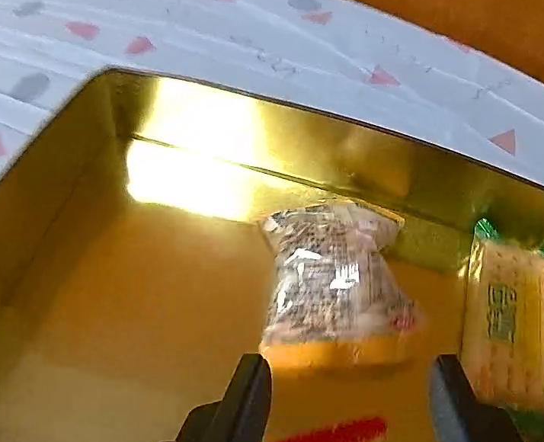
Q: Say the depth of the point at 536,144.
A: 31.8 cm
Q: Distance, the point at 429,78 to the gold-lined box near 1,289?
A: 32.8 cm
Q: depth from camera for the gold-lined box near 1,289
A: 20.1 cm
